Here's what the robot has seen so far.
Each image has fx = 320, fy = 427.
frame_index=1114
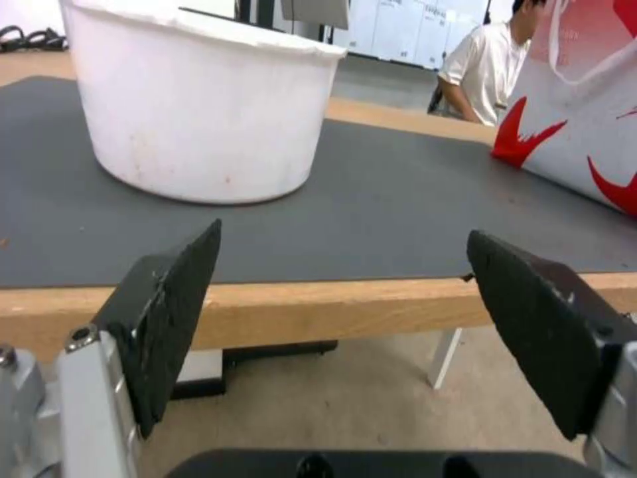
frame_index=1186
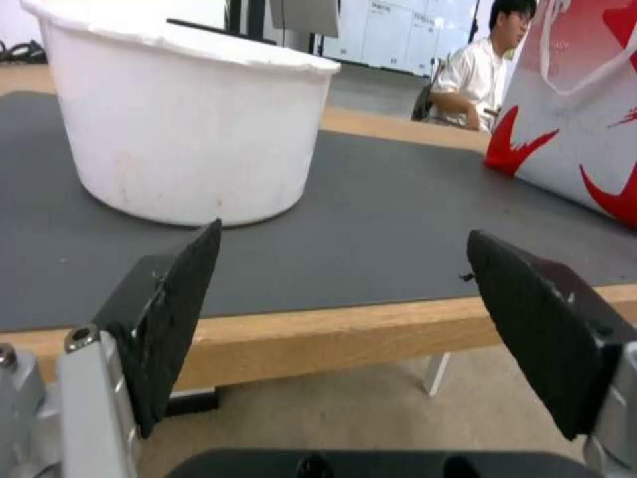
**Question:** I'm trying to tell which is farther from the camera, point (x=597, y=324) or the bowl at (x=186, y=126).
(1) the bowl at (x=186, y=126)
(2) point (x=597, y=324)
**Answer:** 1

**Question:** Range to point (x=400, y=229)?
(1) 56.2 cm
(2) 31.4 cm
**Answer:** 2

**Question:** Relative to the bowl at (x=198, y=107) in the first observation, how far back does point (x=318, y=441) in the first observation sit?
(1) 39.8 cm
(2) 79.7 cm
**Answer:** 2

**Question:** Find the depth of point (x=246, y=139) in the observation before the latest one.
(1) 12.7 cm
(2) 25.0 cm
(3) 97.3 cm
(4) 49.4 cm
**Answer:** 2

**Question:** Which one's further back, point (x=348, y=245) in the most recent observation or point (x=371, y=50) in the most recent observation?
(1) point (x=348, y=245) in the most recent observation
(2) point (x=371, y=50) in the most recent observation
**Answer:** 2

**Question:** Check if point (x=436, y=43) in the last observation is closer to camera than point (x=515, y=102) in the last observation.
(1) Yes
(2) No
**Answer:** 2

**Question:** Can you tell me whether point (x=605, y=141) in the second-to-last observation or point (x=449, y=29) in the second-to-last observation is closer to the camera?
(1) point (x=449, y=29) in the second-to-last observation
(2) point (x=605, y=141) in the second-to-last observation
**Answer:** 2

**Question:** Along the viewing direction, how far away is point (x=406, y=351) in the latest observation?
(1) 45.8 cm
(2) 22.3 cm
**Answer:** 2

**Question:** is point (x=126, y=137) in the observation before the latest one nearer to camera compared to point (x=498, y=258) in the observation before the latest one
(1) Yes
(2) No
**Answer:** 2

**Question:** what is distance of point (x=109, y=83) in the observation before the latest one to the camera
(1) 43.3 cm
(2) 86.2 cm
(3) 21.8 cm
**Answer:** 3

